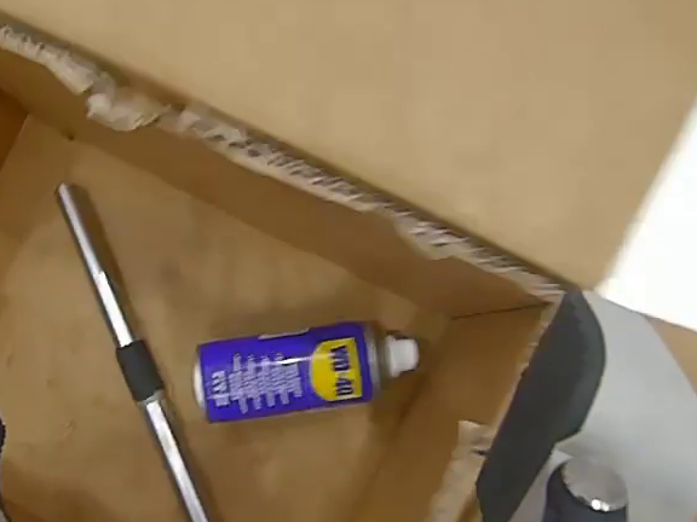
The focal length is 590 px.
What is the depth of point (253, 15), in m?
0.193
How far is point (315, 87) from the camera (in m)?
0.192
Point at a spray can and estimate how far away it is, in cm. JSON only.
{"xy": [299, 372], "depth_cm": 29.5}
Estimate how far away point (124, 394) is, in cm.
34.7
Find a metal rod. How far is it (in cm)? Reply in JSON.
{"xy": [133, 360], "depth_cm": 33.0}
